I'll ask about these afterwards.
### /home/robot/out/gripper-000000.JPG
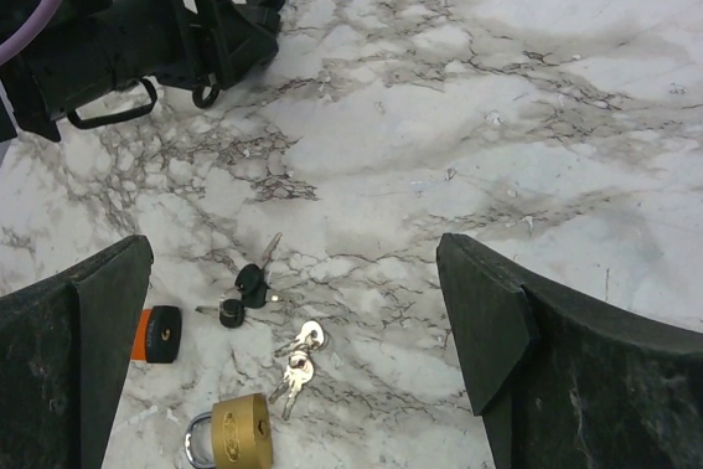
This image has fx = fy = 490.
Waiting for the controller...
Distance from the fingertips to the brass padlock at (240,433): 0.24m.
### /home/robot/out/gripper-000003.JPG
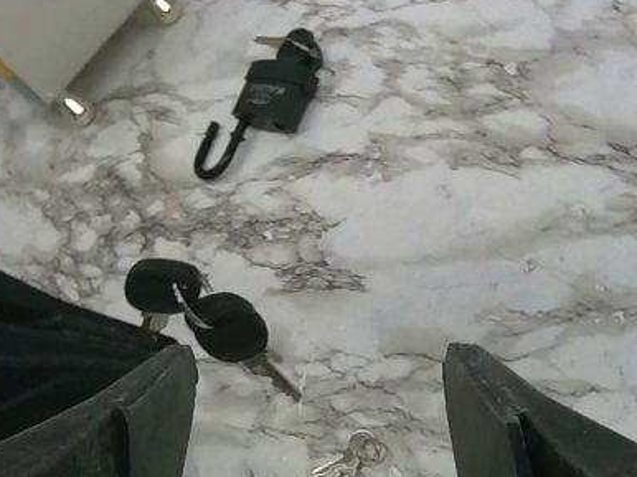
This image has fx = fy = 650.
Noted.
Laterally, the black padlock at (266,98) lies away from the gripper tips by 0.05m to the left.
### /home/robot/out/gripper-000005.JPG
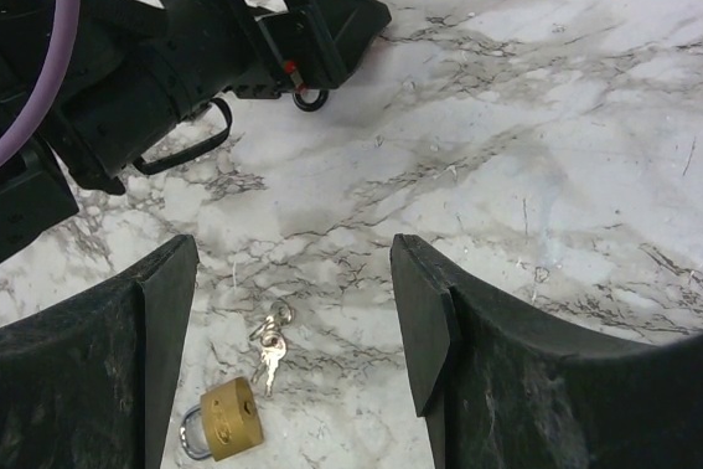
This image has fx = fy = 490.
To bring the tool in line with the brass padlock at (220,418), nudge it left.
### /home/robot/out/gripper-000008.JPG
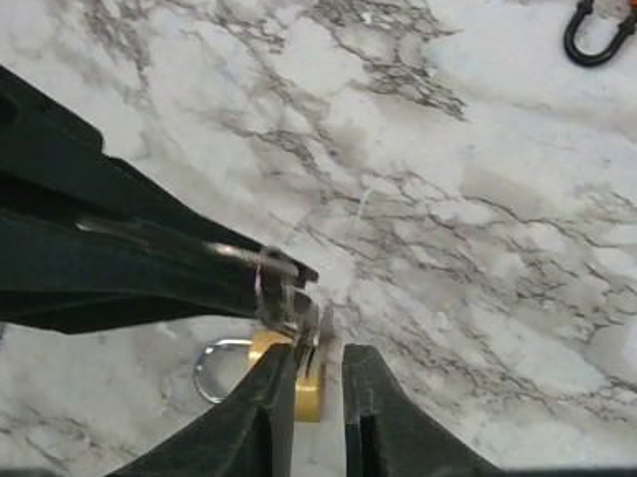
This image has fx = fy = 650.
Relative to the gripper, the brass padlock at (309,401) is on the left.
